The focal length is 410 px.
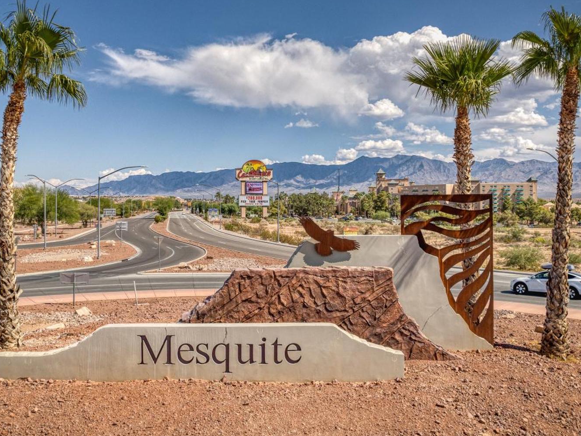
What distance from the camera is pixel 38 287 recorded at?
22.6m

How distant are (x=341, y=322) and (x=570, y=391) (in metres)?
4.74

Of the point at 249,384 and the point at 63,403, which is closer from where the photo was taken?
the point at 63,403

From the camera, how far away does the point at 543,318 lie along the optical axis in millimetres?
17512

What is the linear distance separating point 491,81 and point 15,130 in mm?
13376

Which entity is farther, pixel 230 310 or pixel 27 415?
pixel 230 310

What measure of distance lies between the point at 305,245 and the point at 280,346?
3039 mm

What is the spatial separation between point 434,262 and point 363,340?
341 centimetres

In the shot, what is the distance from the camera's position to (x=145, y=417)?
700cm

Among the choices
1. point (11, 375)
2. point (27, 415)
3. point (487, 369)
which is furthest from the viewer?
point (487, 369)

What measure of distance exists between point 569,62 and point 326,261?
27.1 ft

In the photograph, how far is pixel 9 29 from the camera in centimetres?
984

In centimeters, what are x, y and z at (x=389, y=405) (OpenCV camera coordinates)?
(175, 338, 793)

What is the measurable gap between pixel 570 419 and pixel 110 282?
23020 millimetres

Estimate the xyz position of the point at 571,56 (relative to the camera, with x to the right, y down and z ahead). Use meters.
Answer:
(7.28, -4.23, 11.45)

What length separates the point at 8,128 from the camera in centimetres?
978

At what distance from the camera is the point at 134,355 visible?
329 inches

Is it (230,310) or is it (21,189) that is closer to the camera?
(230,310)

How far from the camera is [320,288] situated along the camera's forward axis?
978cm

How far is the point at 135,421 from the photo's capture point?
6.85m

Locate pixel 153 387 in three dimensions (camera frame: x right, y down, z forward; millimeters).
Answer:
(-2697, 3309, 8074)

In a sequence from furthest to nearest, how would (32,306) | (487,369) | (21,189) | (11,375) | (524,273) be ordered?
(21,189) → (524,273) → (32,306) → (487,369) → (11,375)

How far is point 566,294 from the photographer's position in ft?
37.6
